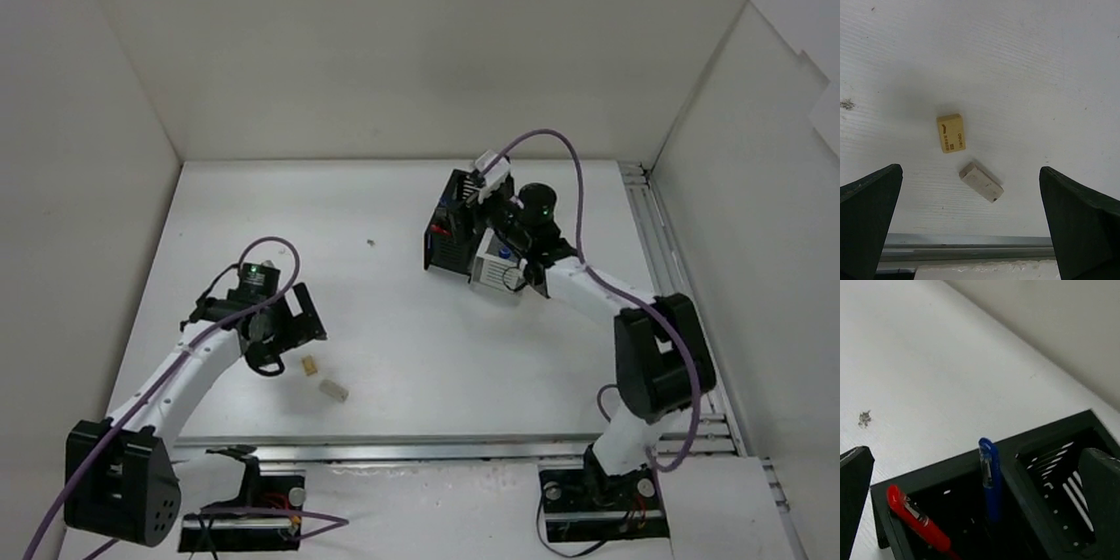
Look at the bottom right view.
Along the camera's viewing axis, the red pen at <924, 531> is 22.6 cm out.
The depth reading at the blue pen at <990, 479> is 24.0 cm.
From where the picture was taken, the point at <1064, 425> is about 28.1 cm away.
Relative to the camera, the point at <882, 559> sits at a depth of 31.8 cm.
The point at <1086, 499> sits 14.1 cm from the camera.
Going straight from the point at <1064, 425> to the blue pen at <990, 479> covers 8.0 cm.
